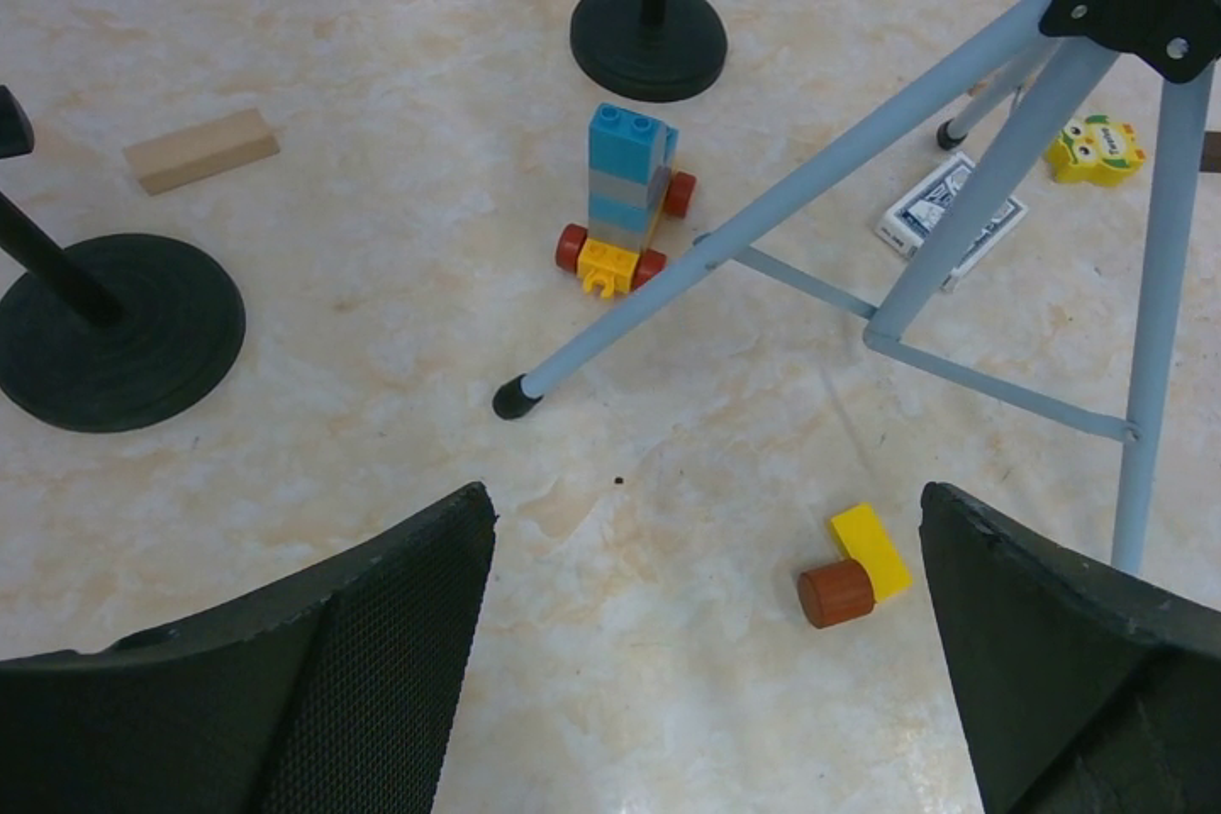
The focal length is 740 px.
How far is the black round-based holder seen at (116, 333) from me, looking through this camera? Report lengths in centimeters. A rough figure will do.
The depth is 36 centimeters.
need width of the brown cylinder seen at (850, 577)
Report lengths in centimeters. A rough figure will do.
My estimate is 4 centimeters.
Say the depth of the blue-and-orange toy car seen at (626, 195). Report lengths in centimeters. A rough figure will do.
Looks like 38 centimeters.
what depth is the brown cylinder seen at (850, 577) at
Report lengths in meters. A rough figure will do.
Looks like 0.37 meters.
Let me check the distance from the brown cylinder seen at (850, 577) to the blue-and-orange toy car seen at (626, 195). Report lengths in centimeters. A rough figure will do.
I get 23 centimeters.
